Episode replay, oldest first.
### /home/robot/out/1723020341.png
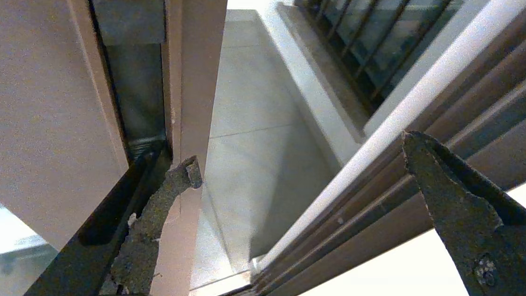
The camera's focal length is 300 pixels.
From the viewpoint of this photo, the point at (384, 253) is 48.5 cm away.
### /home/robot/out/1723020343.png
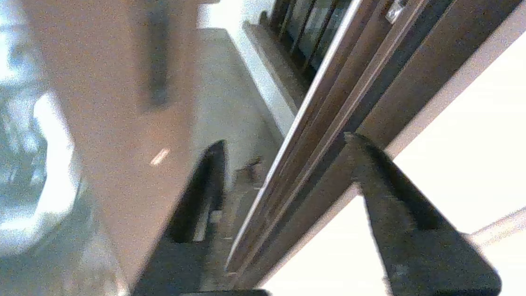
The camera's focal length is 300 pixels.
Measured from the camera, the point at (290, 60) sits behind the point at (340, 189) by 119.1 cm.
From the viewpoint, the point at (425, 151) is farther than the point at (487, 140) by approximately 4.2 cm.
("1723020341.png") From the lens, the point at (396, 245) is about 45.5 cm away.
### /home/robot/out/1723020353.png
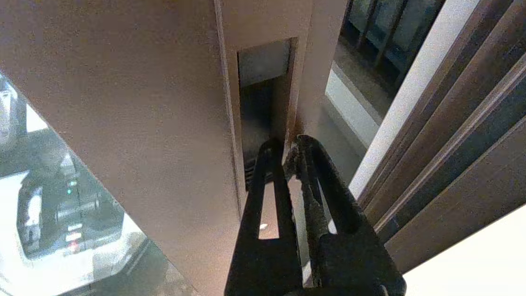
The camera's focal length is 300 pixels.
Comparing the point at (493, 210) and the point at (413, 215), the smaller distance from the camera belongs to the point at (493, 210).
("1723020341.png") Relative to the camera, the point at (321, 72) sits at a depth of 143.5 cm.
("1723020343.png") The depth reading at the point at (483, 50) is 21.7 cm.
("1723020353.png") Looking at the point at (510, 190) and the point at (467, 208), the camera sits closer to the point at (510, 190).
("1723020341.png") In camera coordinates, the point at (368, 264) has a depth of 53.5 cm.
